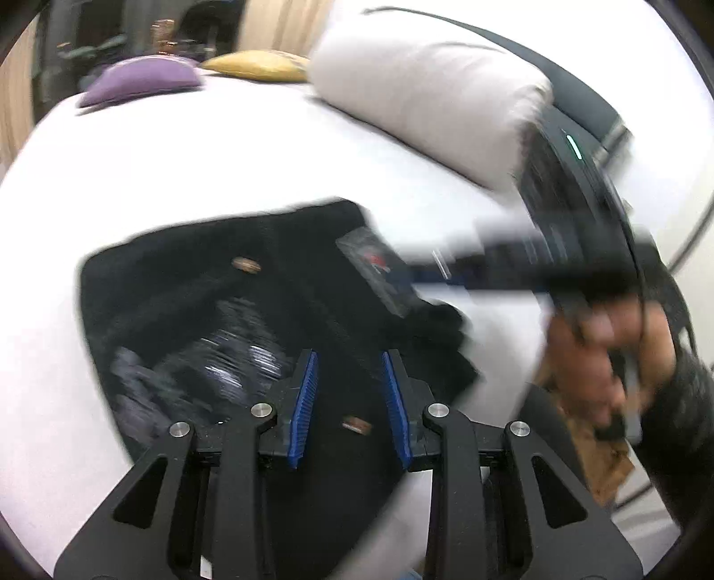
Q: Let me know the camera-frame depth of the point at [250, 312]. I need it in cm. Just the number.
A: 19.2
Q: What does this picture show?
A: It shows a gripper with blue-tipped fingers over a dark piece of fabric on a white surface, while a hand holds another black device on the right.
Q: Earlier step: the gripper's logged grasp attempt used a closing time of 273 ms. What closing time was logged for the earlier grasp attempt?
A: The logged closing time was 273 ms.
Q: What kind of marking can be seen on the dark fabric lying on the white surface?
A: The dark fabric has a blurry, lighter grey printed design on it.
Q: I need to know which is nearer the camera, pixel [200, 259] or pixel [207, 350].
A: pixel [207, 350]
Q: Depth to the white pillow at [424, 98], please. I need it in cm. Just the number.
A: 46.5
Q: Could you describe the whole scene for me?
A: A piece of black fabric lies on a broad white surface that looks like a bed, with two dark gripper fingers with blue tips reaching in from the bottom. On the right, a person's hand holds another black handheld device, blurred by motion. Purple and yellow cushions and a large pale pillow sit farther back.
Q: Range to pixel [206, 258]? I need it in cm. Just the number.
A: 20.7
